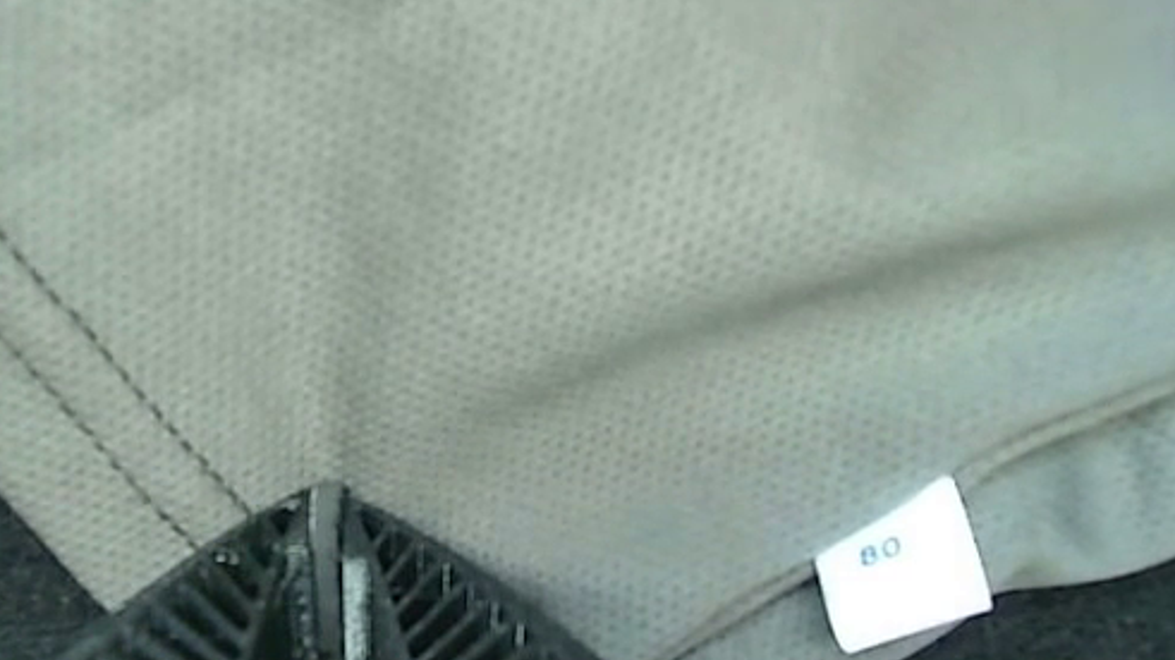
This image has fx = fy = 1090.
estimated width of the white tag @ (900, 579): 0.022 m.
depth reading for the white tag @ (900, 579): 0.152 m.
